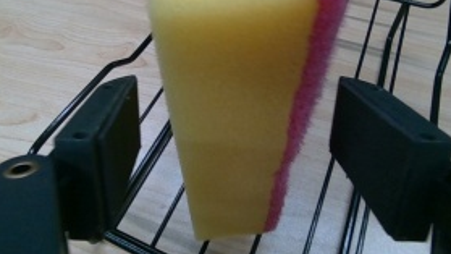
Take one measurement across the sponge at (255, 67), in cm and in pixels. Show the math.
Physical size ≈ 2.9 cm
Edge pixels: (160, 67), (327, 67)
Apparent size = 327 − 160 = 167 px
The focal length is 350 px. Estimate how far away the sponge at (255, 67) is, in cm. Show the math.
Distance from the camera = focal length × physical size / apparent size = 350 × 2.9 / 167 = 6.1 cm
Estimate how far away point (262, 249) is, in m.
0.161
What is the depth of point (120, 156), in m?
0.084
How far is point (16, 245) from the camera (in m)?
0.050
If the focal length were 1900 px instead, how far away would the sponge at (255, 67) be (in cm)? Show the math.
Distance from the camera = focal length × physical size / apparent size = 1900 × 2.9 / 167 = 33.0 cm
